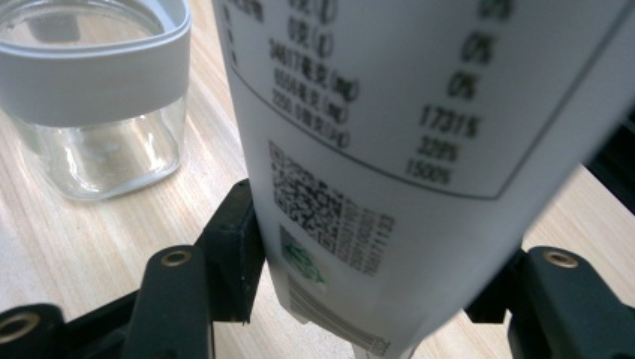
Operator: What distance separates the point at x=587, y=269 from the camera (inches)?
Robot: 2.5
Operator: Compute the depth of the point at x=195, y=63 in camera coordinates. Report lengths in inches.
Robot: 10.2
Operator: how far apart the point at x=98, y=156 and the point at x=50, y=277
Report lengths in inches.
Robot: 2.8
Operator: Is the point at x=50, y=277 farther from the camera than the point at x=547, y=216? Write 1 for yes and 0 for no.
Robot: 0
Operator: Depth estimate for the point at x=213, y=57, please. Report lengths in inches.
Robot: 10.6
